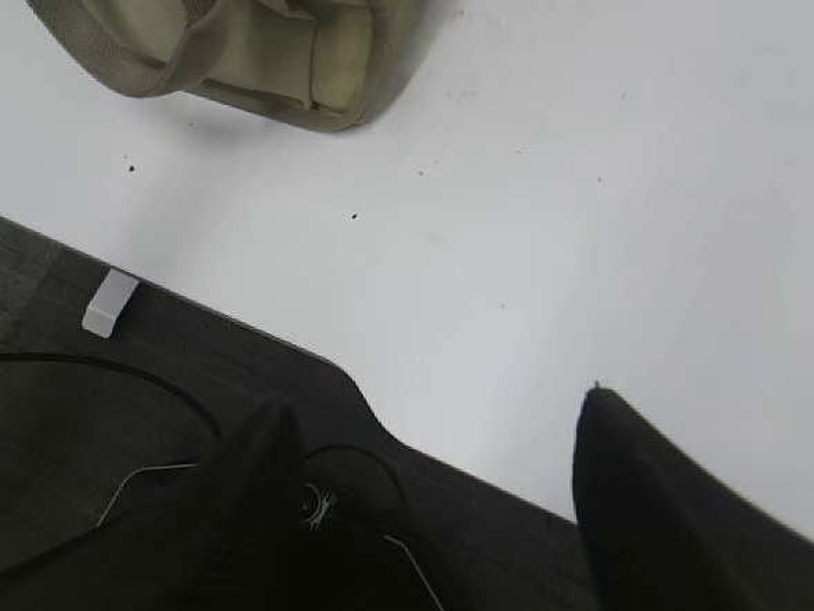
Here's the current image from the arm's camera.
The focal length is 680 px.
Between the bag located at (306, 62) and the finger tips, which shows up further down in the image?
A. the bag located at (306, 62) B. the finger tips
B
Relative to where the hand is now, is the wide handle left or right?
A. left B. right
A
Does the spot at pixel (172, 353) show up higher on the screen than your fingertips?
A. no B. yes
B
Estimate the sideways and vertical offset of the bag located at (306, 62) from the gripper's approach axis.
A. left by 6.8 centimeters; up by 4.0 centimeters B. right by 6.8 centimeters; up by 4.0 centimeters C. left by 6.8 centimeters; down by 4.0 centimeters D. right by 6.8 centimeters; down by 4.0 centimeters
A
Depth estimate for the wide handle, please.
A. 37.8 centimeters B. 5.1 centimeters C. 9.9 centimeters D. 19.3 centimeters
A
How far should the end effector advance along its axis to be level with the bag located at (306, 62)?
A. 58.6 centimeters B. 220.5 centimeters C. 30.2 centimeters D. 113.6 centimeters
C
